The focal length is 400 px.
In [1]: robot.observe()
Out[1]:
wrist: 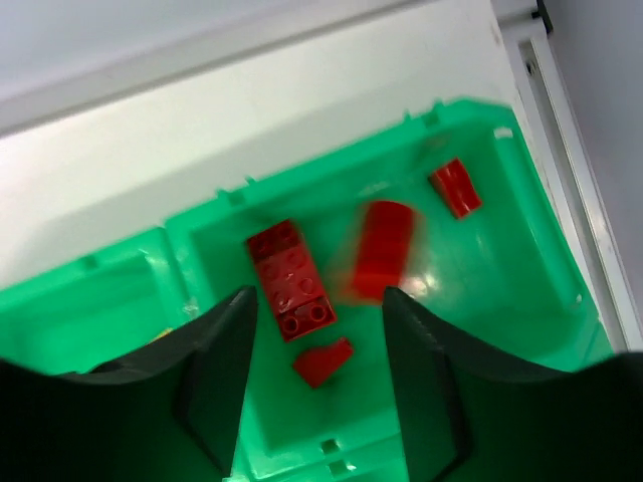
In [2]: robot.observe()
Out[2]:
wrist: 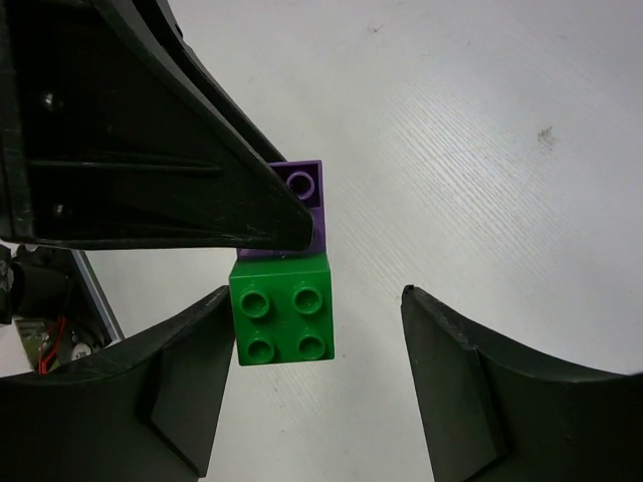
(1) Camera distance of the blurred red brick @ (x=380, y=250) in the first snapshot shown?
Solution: 215 mm
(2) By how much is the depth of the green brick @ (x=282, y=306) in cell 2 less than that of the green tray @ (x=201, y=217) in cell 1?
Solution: 51 mm
